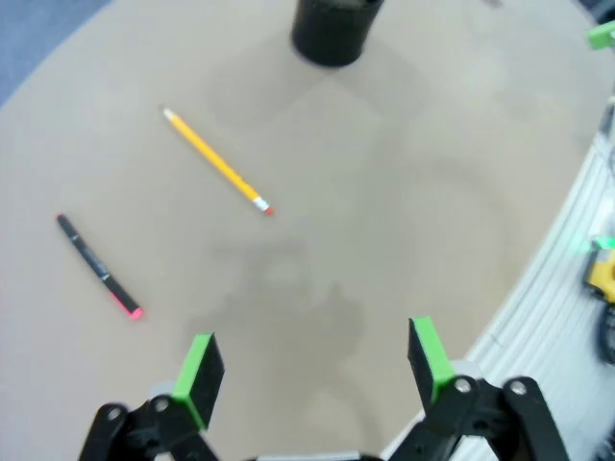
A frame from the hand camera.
At what distance from the camera does the pencil @ x=216, y=161 appear?
A. 0.629m B. 1.264m C. 0.314m
Answer:
C
Camera-to-surface at x=92, y=288 range?
A. 0.292m B. 0.161m
Answer:
A
does the camera sit more than 0.6m from the surface at x=44, y=129
A. Yes B. No
Answer:
B
